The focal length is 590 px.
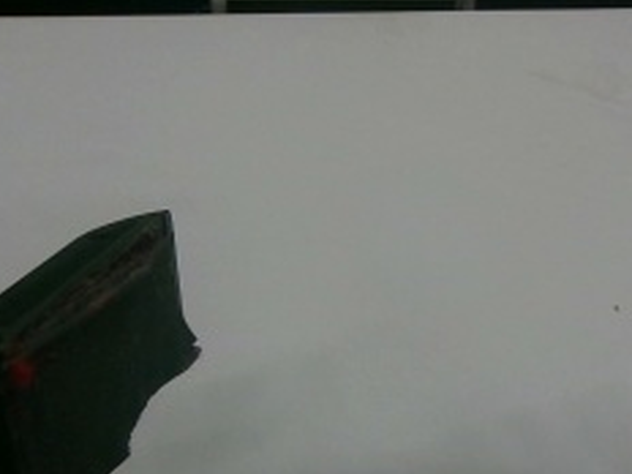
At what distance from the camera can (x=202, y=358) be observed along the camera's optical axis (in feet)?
0.548

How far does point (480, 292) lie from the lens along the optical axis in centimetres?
18.9

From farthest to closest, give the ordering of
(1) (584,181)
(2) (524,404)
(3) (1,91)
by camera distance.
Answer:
(3) (1,91) → (1) (584,181) → (2) (524,404)

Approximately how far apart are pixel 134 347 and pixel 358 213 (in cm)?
14.9

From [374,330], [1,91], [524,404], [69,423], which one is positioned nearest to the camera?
[69,423]

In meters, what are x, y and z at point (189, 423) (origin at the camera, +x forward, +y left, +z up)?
(0.150, 0.030, -0.045)

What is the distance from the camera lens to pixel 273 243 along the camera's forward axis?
0.677 feet

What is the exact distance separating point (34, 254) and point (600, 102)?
288 mm

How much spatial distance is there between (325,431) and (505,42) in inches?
12.94

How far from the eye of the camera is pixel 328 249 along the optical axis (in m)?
0.205

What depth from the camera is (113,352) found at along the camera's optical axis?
76 mm

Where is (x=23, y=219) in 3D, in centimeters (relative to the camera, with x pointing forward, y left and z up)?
(21.4, 9.7, 0.6)

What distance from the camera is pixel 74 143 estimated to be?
256 mm

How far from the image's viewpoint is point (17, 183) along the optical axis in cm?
23.0

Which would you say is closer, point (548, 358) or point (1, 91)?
point (548, 358)

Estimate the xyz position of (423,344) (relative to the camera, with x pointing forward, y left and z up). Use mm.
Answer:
(171, -32, -31)

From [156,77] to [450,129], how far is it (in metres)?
0.151

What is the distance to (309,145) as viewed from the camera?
26.2 cm

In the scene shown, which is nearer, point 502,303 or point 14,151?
point 502,303

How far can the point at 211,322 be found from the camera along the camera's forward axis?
17.7 cm

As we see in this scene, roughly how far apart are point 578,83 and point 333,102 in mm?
157

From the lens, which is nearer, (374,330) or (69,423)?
(69,423)

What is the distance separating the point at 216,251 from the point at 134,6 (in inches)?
75.03
